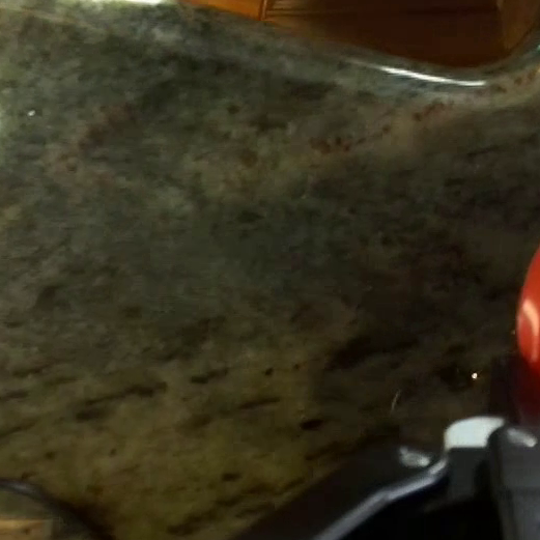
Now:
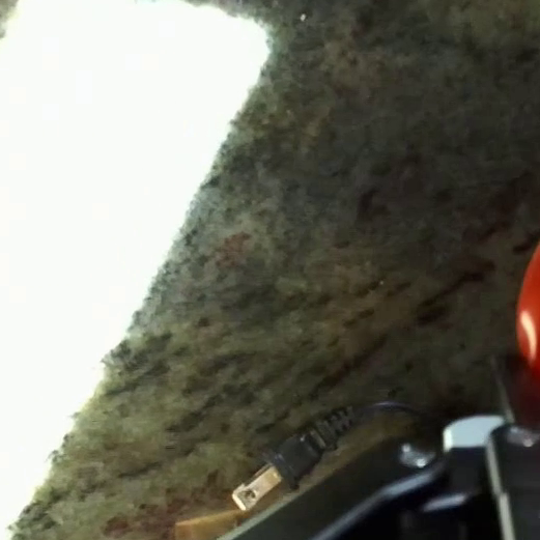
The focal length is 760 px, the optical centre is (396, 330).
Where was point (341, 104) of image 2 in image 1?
[49, 200]
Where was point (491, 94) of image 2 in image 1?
[204, 239]
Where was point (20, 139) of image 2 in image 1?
out of view
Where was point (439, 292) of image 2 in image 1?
[102, 396]
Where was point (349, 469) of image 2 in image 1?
on the gripper
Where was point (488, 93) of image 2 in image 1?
[201, 237]
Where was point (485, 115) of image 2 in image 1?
[193, 255]
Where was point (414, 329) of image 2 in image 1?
[65, 422]
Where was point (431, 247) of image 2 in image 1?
[105, 353]
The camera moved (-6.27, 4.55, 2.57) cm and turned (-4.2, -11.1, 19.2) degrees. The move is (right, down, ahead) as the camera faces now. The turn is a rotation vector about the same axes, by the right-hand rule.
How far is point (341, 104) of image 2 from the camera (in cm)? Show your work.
Match in image 1: (49, 200)
Lens distortion: small
Corrected for the turn = (49, 200) rotated by (4.2, 11.1, -19.2) degrees = (179, 245)
Shift in x = 179 − 341 = -162 px
Pixels from centre = 179 − 396 = -217 px
Depth = (focal length × move right − pixels from centre × move ahead) / shift = (760 × (-6.27) − (-217) × 2.57) / (-162) = (-4765.2 − (-557.69)) / (-162) = -4207.51 / (-162) = 26.0 cm
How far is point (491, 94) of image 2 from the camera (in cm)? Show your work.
Match in image 1: (204, 239)
Lens distortion: small
Corrected for the turn = (204, 239) rotated by (4.2, 11.1, -19.2) degrees = (324, 229)
Shift in x = 324 − 491 = -167 px
Pixels from centre = 324 − 396 = -72 px
Depth = (focal length × move right − pixels from centre × move ahead) / shift = (760 × (-6.27) − (-72) × 2.57) / (-167) = (-4765.2 − (-185.04)) / (-167) = -4580.16 / (-167) = 27.4 cm
